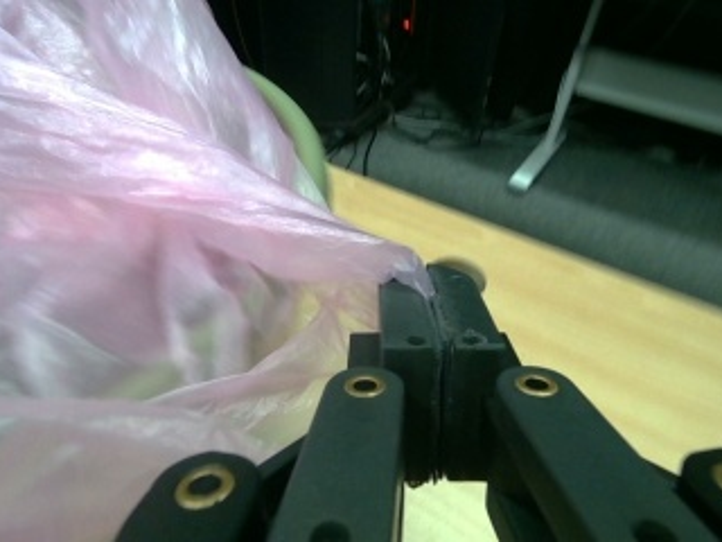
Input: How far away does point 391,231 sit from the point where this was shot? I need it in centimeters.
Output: About 44.0 cm from the camera.
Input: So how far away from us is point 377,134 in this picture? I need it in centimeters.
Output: Close to 191.8 cm.
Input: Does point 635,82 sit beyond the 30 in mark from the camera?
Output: yes
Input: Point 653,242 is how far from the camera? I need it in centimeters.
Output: Around 150.1 cm.
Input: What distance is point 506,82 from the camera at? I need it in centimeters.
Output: Estimated at 181.1 cm.
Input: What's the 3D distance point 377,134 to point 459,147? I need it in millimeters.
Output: It comes to 320 mm.
